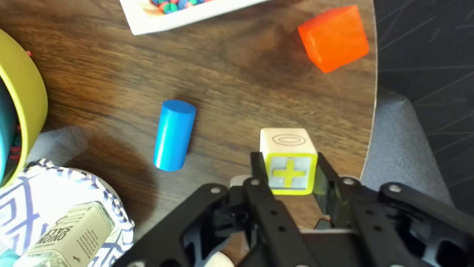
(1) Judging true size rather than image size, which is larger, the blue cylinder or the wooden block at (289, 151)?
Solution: The blue cylinder
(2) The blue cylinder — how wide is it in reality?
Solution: Roughly 2.9 centimetres
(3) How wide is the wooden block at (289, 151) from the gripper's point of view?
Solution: Roughly 2.9 centimetres
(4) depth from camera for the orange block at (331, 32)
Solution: Roughly 16.8 centimetres
